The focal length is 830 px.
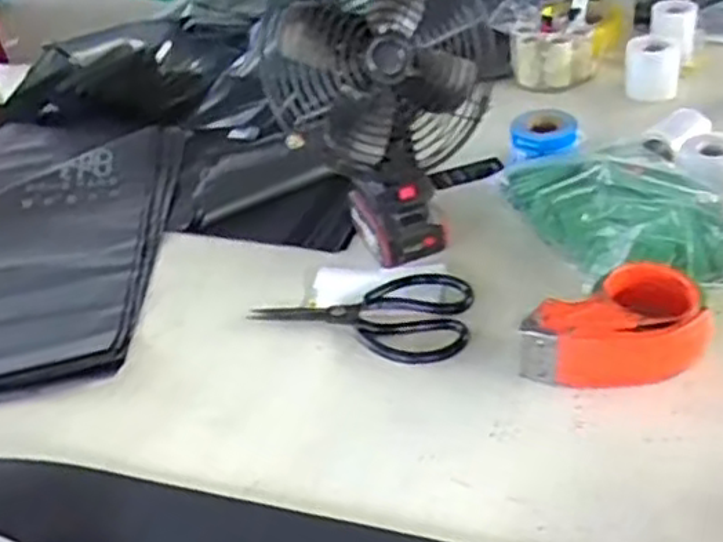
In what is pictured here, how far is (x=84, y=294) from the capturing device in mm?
931

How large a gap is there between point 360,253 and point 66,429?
0.347m

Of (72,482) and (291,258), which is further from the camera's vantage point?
(291,258)

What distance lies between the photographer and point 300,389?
2.440 ft

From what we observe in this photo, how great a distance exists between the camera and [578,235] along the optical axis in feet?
2.938

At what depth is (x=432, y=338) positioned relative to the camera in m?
0.792

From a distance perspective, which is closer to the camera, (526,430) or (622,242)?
(526,430)

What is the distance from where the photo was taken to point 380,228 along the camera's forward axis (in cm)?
86.6

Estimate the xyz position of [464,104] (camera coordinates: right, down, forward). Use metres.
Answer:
(0.101, -0.163, 0.812)

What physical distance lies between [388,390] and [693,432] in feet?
0.863

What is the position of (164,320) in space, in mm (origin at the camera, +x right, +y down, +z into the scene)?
(-196, 50, 862)

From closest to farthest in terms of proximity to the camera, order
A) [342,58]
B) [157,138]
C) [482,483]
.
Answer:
1. [482,483]
2. [342,58]
3. [157,138]

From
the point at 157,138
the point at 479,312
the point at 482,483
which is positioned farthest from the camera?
the point at 157,138

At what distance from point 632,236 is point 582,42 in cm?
73.9

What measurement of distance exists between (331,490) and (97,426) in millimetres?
224

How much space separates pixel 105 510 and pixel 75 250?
1.362 feet

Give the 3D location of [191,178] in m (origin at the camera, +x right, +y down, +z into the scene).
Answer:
(-0.217, -0.119, 1.101)

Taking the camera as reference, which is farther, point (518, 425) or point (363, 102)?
point (363, 102)

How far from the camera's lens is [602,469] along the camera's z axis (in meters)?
0.652

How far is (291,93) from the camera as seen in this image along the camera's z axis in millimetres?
735

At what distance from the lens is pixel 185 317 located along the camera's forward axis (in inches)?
33.70

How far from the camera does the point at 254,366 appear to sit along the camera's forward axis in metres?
0.779

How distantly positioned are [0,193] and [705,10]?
162.1cm
